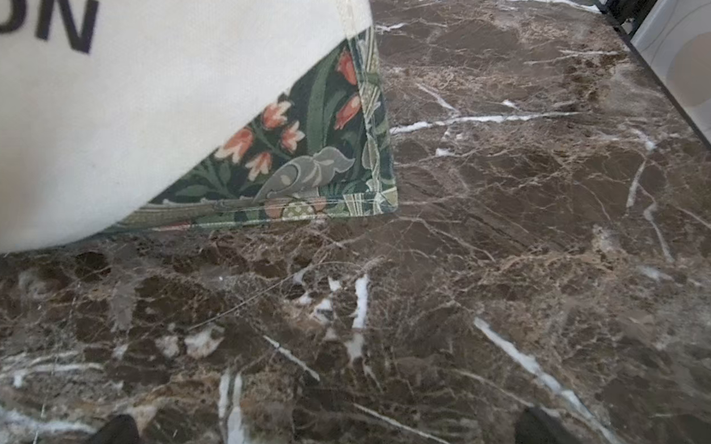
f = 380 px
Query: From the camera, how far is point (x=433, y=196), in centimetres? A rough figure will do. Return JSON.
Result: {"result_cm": 22}
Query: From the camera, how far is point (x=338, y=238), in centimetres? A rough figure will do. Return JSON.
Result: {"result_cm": 20}
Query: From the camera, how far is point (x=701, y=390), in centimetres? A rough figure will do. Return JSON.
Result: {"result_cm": 18}
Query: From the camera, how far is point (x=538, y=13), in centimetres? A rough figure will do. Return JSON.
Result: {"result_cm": 35}
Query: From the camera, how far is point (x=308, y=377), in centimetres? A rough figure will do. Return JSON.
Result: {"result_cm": 16}
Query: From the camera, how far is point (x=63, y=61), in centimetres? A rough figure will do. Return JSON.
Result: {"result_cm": 9}
